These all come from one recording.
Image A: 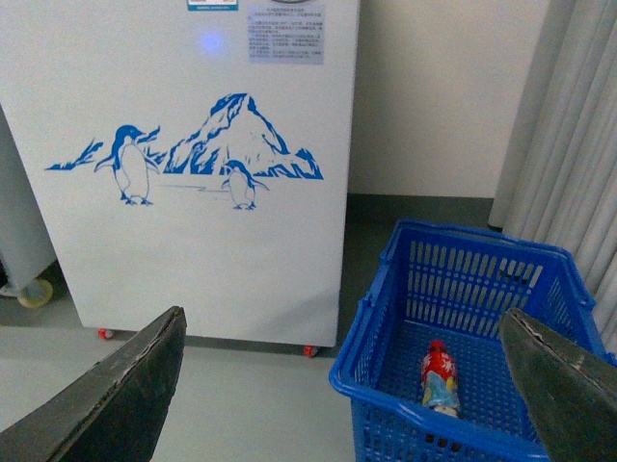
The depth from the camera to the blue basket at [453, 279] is 77.2 cm.
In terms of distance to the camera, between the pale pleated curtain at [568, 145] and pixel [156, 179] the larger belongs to the pale pleated curtain at [568, 145].
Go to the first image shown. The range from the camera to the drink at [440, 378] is 65.5 cm.
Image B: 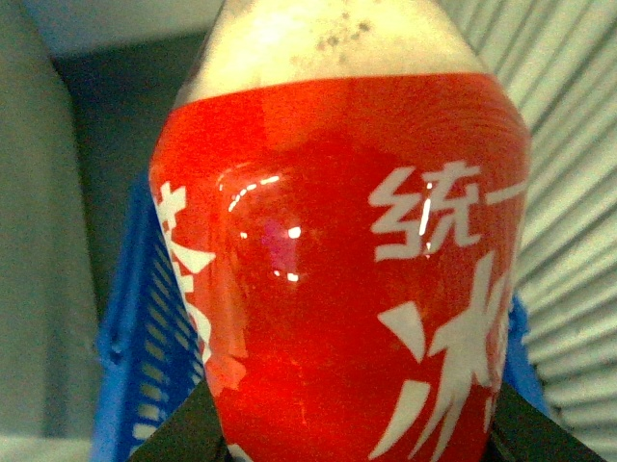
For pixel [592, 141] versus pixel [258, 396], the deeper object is pixel [592, 141].
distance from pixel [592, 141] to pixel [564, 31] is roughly 9.6 cm
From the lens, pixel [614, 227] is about 33.5 cm away.
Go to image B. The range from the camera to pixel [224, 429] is 6.7 cm.
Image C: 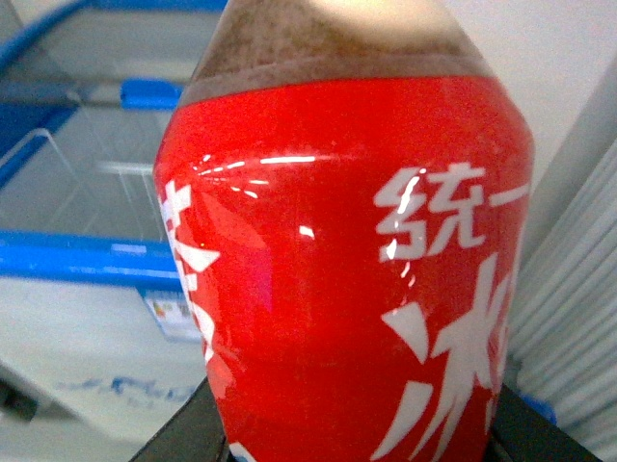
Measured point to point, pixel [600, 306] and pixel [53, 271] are 88.6 cm apart.
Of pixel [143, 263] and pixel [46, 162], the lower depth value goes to pixel [143, 263].
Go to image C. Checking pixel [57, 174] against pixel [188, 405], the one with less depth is pixel [188, 405].
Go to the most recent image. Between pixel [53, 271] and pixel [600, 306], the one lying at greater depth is pixel [600, 306].
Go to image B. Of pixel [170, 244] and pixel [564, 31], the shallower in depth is pixel [170, 244].
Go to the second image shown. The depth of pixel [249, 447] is 6.5 cm.
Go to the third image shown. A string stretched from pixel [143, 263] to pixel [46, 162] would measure 35.9 cm.
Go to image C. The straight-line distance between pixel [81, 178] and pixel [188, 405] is 69.2 cm.
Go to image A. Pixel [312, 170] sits 57.9 cm from the camera.
